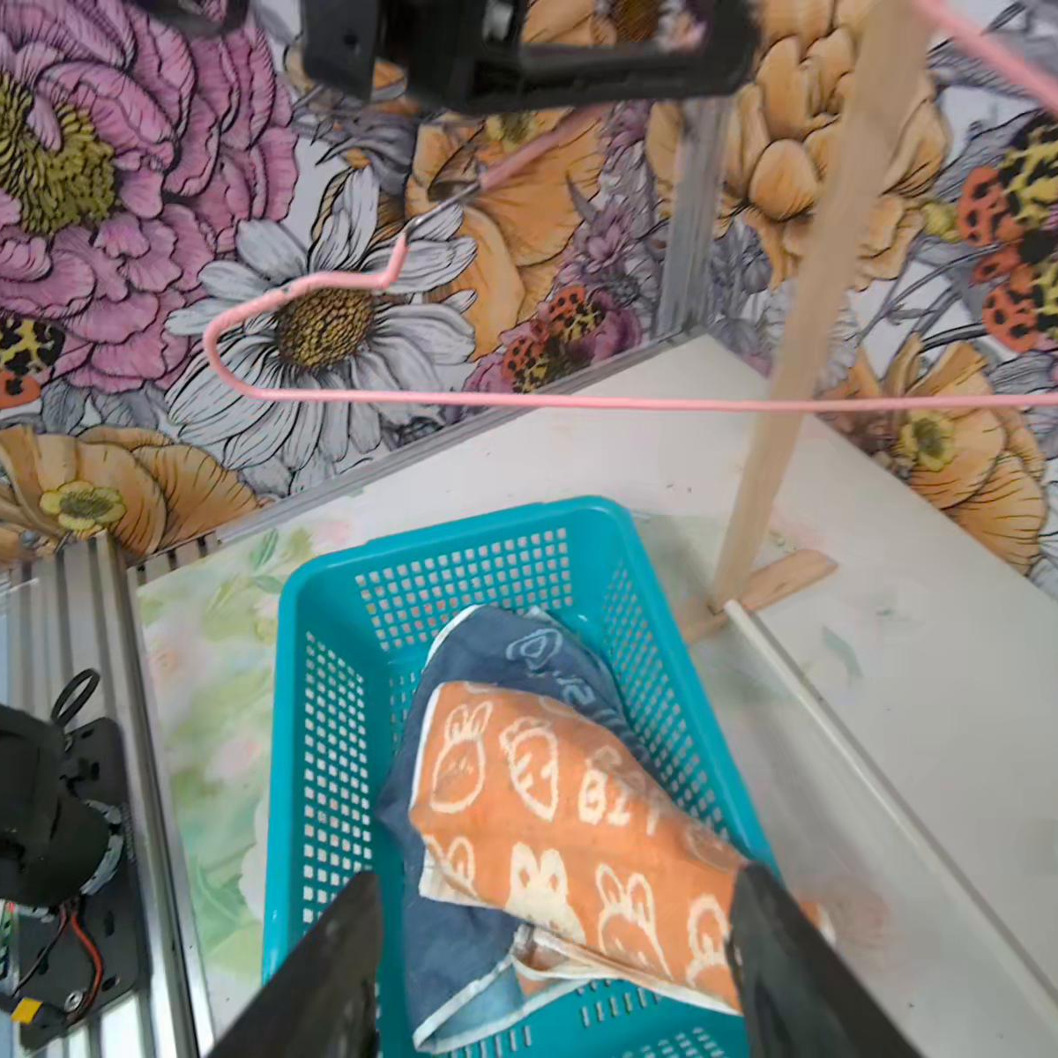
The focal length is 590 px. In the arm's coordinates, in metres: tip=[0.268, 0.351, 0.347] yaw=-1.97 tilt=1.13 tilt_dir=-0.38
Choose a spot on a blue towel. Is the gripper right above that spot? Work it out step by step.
Blue towel: pixel (517, 651)
Where the gripper would land: (583, 1012)
Offset right in the image ≈ -0.048 m
Offset up in the image ≈ 0.213 m
Image right, in the arm's axes = (cos(yaw), sin(yaw)) = (cos(-1.97), sin(-1.97)) = (-0.389, -0.921)
Image up, in the arm's axes = (-sin(yaw), cos(yaw)) = (0.921, -0.389)
Move = offset right · image right + offset up · image up = -0.048 · (-0.389, -0.921) + 0.213 · (0.921, -0.389) = (0.215, -0.039) m
Target = tip + move = (0.268, 0.351) + (0.215, -0.039) = (0.483, 0.312) m
Distance to move = √(0.215² + (-0.039)²) = 0.219 m
Lined up (within 0.02 m)? 0.219 ≥ 0.02, so no
